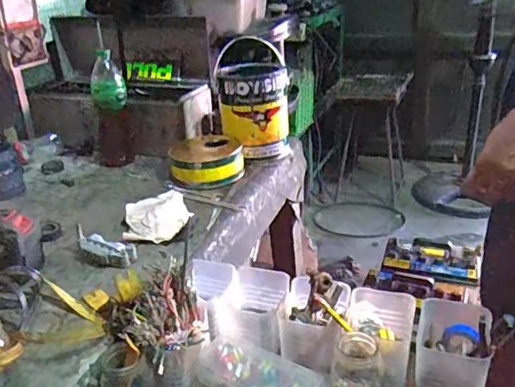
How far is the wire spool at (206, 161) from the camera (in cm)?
115.6
